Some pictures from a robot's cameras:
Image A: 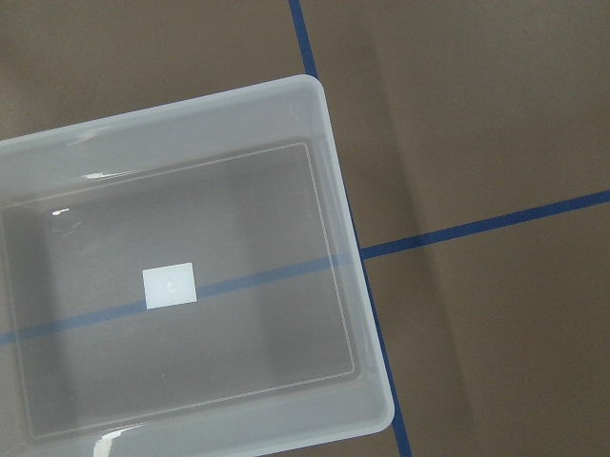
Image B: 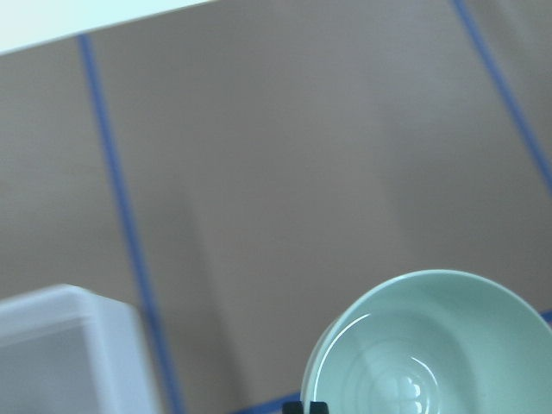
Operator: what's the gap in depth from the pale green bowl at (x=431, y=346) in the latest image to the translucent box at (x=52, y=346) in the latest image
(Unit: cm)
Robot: approximately 13 cm
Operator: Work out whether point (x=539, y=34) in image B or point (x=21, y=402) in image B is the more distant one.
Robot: point (x=539, y=34) in image B
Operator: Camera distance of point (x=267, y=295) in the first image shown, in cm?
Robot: approximately 39 cm
